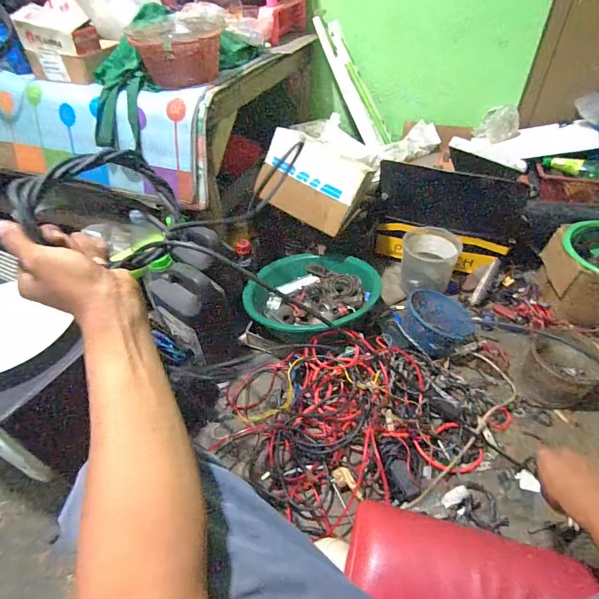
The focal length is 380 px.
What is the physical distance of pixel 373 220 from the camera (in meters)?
1.214

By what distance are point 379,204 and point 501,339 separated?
0.524m

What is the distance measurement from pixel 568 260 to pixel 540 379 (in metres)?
0.319

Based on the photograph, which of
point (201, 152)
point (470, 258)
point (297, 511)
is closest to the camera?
point (297, 511)

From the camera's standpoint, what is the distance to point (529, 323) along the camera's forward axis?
101.8 centimetres

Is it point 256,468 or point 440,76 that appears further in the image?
point 440,76

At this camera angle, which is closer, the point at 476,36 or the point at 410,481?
the point at 410,481

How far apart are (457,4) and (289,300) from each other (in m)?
0.961

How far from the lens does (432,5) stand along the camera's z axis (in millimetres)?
1062

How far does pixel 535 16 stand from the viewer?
0.970 meters

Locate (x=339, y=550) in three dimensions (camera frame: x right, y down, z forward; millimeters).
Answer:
(60, 373, 571)

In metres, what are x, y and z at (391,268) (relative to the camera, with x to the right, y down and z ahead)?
(0.309, -0.106, 1.266)

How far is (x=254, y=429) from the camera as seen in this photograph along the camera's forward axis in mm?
869

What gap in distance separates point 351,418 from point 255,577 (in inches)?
20.18

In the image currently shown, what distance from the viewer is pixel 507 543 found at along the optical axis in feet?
1.672

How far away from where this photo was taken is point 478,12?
1.034 meters

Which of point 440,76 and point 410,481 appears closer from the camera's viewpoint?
point 410,481

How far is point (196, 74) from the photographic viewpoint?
79.3 centimetres

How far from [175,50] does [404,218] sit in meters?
0.766

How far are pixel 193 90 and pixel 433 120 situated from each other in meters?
0.841

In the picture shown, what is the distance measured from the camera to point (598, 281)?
0.948 meters

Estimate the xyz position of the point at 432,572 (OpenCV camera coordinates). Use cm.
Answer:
(17.5, 35.8, 50.2)

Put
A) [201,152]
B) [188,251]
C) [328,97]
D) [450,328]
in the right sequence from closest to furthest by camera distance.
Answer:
[201,152] < [188,251] < [450,328] < [328,97]
